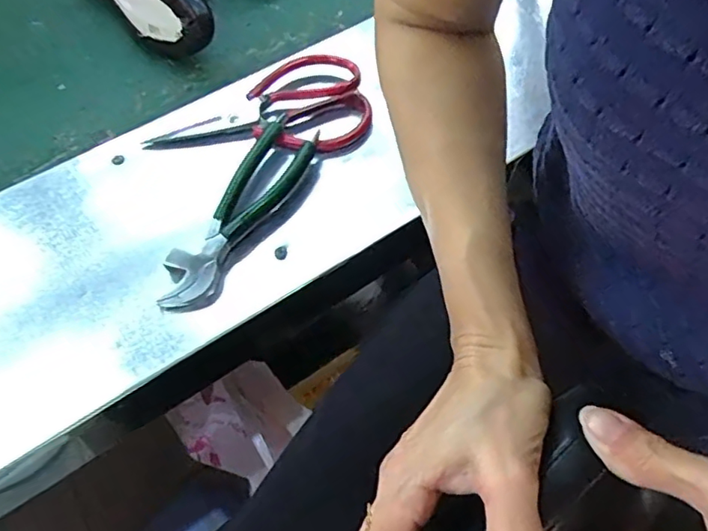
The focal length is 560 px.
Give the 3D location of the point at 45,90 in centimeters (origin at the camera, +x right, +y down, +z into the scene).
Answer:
(-31.9, -18.1, 58.5)

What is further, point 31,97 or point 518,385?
point 31,97

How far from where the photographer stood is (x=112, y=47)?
62.8 centimetres

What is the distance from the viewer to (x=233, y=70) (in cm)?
59.9

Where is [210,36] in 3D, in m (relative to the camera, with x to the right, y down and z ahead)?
(-0.147, -0.234, 0.576)

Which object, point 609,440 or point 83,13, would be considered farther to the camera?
point 83,13

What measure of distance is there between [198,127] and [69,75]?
7.78 inches

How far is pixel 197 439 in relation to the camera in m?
0.831

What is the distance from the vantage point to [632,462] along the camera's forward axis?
0.712 feet

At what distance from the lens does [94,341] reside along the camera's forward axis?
415 mm

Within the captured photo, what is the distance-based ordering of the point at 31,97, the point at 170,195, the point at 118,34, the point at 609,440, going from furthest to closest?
the point at 118,34 > the point at 31,97 > the point at 170,195 > the point at 609,440

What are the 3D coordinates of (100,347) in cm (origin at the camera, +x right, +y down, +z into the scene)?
(-18.5, 5.9, 41.3)

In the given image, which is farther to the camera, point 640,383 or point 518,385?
point 640,383

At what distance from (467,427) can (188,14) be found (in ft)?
1.609

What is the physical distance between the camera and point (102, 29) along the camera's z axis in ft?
2.101

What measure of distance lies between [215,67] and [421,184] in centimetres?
37.4

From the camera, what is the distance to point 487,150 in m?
0.294

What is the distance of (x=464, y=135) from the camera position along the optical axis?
294 millimetres

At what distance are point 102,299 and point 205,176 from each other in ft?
0.447

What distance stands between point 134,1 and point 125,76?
74 millimetres

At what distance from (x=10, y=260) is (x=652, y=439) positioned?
1.516ft

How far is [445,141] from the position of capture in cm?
29.6

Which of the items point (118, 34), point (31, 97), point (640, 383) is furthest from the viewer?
point (118, 34)
